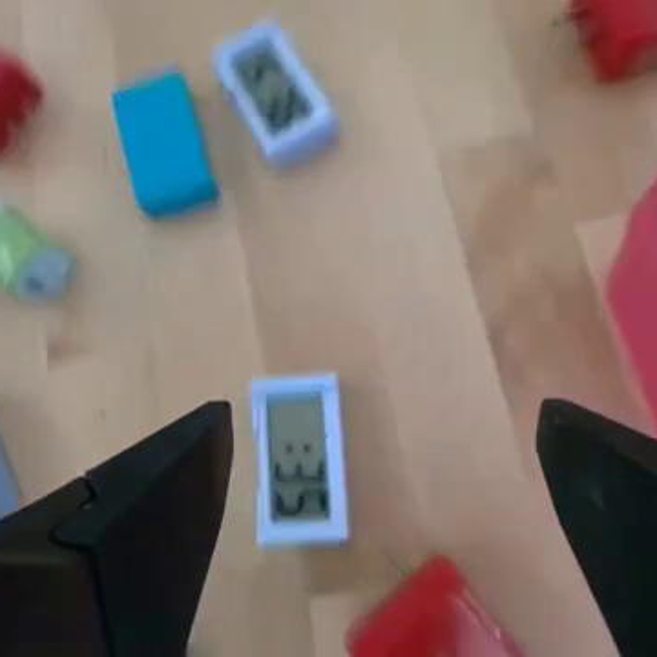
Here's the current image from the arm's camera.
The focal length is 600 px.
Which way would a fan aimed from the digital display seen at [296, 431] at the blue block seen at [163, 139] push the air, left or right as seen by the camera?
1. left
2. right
1
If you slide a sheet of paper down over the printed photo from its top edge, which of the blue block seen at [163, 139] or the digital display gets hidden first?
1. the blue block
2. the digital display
1
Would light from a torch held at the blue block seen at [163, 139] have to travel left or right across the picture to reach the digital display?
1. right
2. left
1
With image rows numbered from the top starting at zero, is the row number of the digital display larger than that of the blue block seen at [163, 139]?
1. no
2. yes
2
